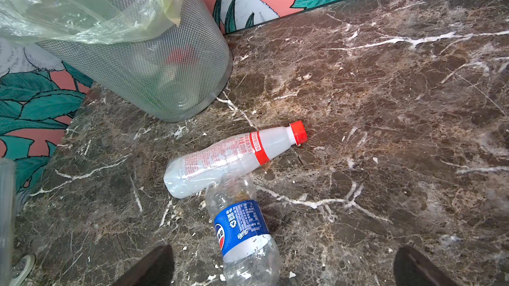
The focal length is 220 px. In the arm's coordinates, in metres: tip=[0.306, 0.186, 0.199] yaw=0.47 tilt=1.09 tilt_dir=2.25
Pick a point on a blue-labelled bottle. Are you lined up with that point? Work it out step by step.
Blue-labelled bottle: at (242, 230)
Where the gripper would land if lowered straight down: (342, 275)
Offset right in the image: about -0.092 m
Offset up in the image: about 0.038 m
Image right, in the arm's axes = (cos(yaw), sin(yaw)) = (cos(0.47), sin(0.47)) = (0.892, 0.453)
Image up, in the arm's axes = (-sin(yaw), cos(yaw)) = (-0.453, 0.892)
Move = offset right * image right + offset up * image up = -0.092 * (0.892, 0.453) + 0.038 * (-0.453, 0.892) = (-0.099, -0.008) m
Goal = tip + move = (0.306, 0.186) + (-0.099, -0.008) = (0.207, 0.178) m
Distance to move = sqrt((-0.099)^2 + (-0.008)^2) = 0.099 m
Lined up (within 0.02 m)? 0.099 >= 0.02, so no
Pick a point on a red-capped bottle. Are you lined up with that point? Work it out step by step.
Red-capped bottle: at (228, 156)
Where the gripper would land if lowered straight down: (342, 275)
Offset right in the image: about -0.123 m
Offset up in the image: about 0.127 m
Image right, in the arm's axes = (cos(yaw), sin(yaw)) = (cos(0.47), sin(0.47)) = (0.892, 0.453)
Image up, in the arm's axes = (-sin(yaw), cos(yaw)) = (-0.453, 0.892)
Move = offset right * image right + offset up * image up = -0.123 * (0.892, 0.453) + 0.127 * (-0.453, 0.892) = (-0.167, 0.058) m
Goal = tip + move = (0.306, 0.186) + (-0.167, 0.058) = (0.139, 0.244) m
Distance to move = sqrt((-0.167)^2 + 0.058^2) = 0.177 m
Lined up (within 0.02 m)? 0.177 >= 0.02, so no
